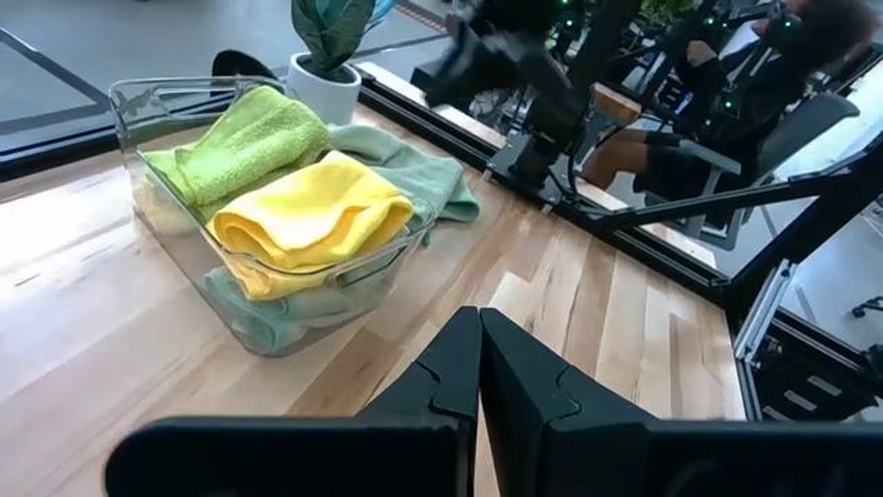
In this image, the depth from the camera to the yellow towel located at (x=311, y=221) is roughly 13 inches.
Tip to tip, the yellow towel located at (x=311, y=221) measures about 6 inches.
